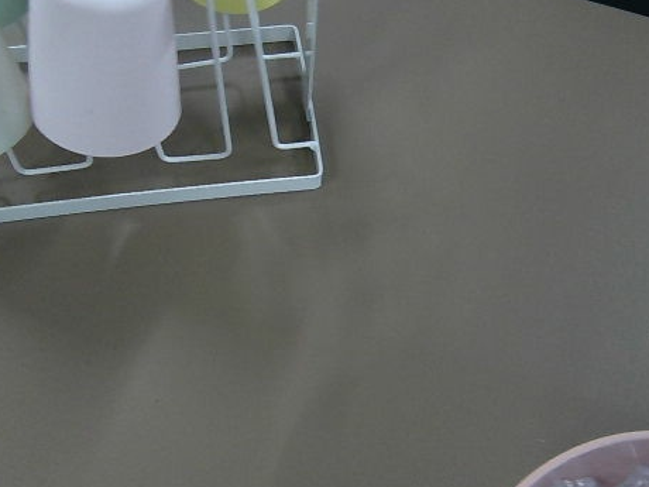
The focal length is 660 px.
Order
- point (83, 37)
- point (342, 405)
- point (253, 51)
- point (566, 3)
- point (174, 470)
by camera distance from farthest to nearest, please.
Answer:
point (566, 3) → point (253, 51) → point (342, 405) → point (174, 470) → point (83, 37)

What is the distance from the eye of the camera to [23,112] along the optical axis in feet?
1.09

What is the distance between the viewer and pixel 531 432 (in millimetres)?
360

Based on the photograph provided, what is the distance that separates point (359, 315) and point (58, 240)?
0.617 feet

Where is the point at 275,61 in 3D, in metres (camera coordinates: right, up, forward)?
(-0.035, 0.130, 0.475)

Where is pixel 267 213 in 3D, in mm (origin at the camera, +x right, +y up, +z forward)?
(-36, 19, 416)

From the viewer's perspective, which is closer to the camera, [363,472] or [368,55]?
[363,472]

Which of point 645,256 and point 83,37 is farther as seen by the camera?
point 645,256

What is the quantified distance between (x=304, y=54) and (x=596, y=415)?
31.1 centimetres

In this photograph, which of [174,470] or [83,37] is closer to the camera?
[83,37]

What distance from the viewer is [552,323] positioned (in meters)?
0.39

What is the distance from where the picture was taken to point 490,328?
1.274 feet

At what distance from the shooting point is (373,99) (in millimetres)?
466

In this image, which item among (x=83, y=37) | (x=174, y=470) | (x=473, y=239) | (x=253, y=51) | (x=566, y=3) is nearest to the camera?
(x=83, y=37)

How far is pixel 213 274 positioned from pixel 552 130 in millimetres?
254

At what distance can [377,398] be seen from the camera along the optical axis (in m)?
0.36

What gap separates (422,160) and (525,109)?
9.0 cm

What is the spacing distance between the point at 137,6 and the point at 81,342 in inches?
7.39

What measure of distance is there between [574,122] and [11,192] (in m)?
0.38

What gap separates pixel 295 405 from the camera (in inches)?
14.13

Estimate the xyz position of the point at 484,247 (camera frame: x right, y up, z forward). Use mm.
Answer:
(101, -3, 414)

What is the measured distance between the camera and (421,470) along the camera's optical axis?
34.6 cm

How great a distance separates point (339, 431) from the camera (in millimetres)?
354
